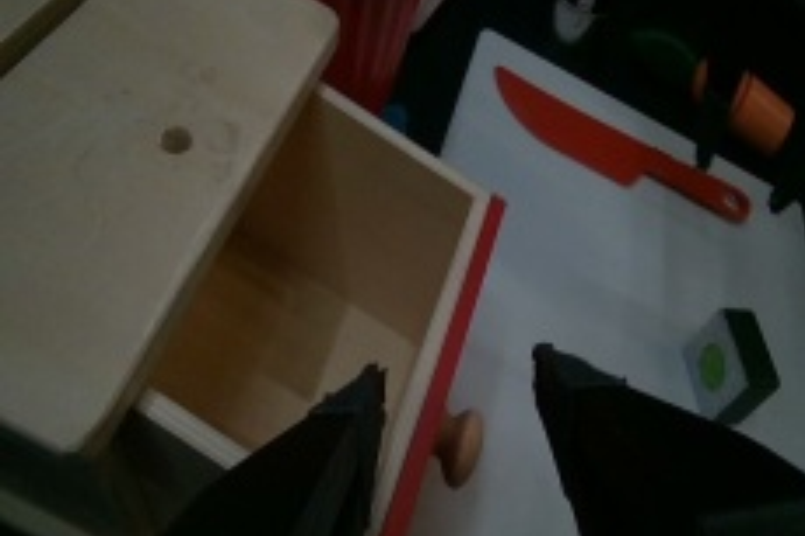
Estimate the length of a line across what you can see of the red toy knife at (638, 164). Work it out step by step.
Real size ≈ 17.8 cm
Edge pixels: (498, 92), (744, 219)
Size in pixels = √((744 − 498)² + (219 − 92)²) = 277 px
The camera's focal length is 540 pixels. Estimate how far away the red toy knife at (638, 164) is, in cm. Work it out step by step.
Distance from the camera = focal length × real size ÷ size in pixels = 540 × 17.8 ÷ 277 = 34.7 cm
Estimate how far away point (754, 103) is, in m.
0.39
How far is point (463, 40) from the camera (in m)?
0.37
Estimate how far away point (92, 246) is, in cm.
12.8
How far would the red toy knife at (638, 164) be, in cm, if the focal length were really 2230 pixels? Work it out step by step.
Distance from the camera = focal length × real size ÷ size in pixels = 2230 × 17.8 ÷ 277 = 143.3 cm
